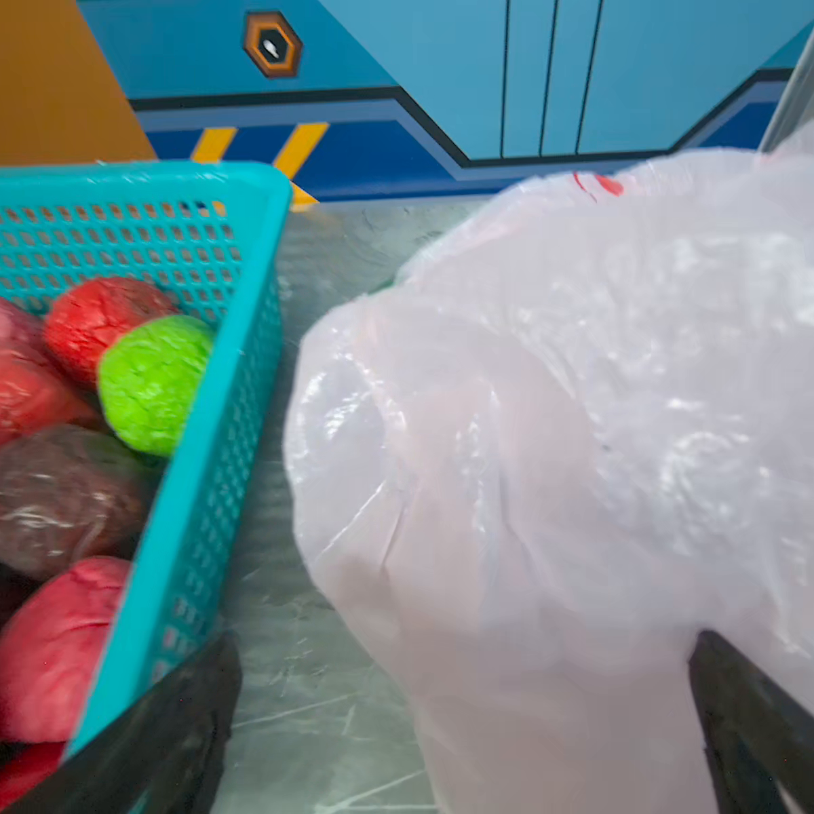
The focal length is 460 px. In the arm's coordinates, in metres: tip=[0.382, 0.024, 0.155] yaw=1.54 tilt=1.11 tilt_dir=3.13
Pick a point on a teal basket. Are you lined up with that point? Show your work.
Teal basket: pixel (37, 184)
Where the gripper would land, going straight down: (474, 718)
Gap right in the picture: about -0.265 m
Gap up in the picture: about 0.243 m
Picture right, in the arm's axes = (cos(yaw), sin(yaw)) = (cos(1.54), sin(1.54)) = (0.031, 1.000)
Picture up, in the arm's axes = (-sin(yaw), cos(yaw)) = (-1.000, 0.031)
Move = gap right * picture right + gap up * picture up = -0.265 * (0.031, 1.000) + 0.243 * (-1.000, 0.031) = (-0.251, -0.257) m
Target = tip + move = (0.382, 0.024) + (-0.251, -0.257) = (0.131, -0.233) m
Length of the move = sqrt((-0.251)^2 + (-0.257)^2) = 0.359 m
Lined up (within 0.02 m)? 0.359 >= 0.02, so no
